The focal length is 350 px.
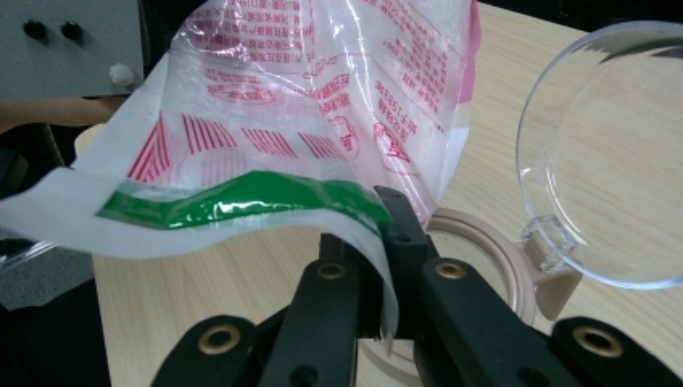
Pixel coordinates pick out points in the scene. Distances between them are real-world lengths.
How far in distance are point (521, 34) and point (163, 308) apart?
1.673ft

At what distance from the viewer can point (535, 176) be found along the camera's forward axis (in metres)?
0.148

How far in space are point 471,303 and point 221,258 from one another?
258 mm

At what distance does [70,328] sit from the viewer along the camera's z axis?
14.04 inches

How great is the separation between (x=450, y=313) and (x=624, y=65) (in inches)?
4.42

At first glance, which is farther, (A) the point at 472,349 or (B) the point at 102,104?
(B) the point at 102,104

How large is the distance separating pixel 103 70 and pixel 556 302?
21.2cm

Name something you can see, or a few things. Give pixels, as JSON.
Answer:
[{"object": "lid", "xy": [612, 162]}]

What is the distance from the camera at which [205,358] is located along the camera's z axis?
5.2 cm

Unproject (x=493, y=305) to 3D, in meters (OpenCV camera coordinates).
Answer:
(0.027, 0.020, 0.062)

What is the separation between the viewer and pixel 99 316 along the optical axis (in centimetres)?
36.5

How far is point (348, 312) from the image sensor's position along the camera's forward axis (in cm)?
6.1

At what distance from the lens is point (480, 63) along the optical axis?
42.0 centimetres

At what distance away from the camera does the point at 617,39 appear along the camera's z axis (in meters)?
0.108

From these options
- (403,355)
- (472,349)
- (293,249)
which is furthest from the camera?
(293,249)

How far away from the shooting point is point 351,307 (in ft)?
0.203

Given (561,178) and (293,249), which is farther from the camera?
(293,249)

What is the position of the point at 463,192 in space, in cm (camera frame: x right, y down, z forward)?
(10.3, 0.0, 29.5)
